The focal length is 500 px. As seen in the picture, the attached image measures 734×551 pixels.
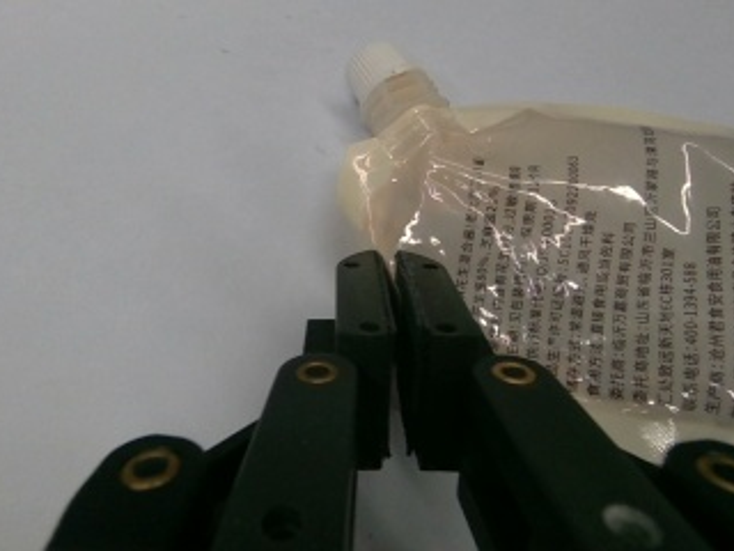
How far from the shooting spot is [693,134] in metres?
0.116

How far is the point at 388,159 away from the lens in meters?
0.105

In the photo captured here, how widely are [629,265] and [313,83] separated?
0.104 metres

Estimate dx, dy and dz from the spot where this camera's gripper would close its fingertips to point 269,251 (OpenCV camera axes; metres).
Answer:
(-0.028, -0.013, 0.014)

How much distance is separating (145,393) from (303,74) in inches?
4.20

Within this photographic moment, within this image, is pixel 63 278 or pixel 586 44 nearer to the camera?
pixel 63 278

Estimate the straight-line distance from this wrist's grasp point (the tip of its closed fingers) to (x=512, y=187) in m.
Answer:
0.040

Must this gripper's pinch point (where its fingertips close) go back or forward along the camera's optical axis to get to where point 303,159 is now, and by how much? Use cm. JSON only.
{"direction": "forward", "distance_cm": 2.8}

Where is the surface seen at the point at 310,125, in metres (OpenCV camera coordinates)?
(-0.017, -0.045, 0.147)

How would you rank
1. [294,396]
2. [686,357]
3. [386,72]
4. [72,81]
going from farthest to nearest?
[72,81]
[386,72]
[686,357]
[294,396]

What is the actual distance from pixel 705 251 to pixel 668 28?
4.31 inches

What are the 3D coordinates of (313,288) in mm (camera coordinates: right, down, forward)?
(-13, 3, 122)

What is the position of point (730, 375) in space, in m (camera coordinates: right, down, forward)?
(0.071, 0.020, 0.100)

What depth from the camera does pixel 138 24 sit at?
16.7 cm

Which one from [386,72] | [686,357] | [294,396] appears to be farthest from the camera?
[386,72]

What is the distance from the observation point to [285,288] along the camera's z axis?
12.2 centimetres

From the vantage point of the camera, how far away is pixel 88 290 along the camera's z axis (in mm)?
119

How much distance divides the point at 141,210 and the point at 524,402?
110mm

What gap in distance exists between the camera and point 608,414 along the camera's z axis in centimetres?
8.9

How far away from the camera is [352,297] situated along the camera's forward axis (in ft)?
0.285

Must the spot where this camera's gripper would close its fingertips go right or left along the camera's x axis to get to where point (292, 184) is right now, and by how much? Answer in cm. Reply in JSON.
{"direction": "left", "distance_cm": 2.4}

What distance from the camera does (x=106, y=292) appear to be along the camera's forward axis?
0.119m

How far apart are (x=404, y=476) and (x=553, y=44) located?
0.478ft

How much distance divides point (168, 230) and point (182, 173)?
0.75 inches

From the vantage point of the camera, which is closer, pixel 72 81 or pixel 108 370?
pixel 108 370

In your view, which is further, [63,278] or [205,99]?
[205,99]

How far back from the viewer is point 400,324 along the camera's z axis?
91 mm
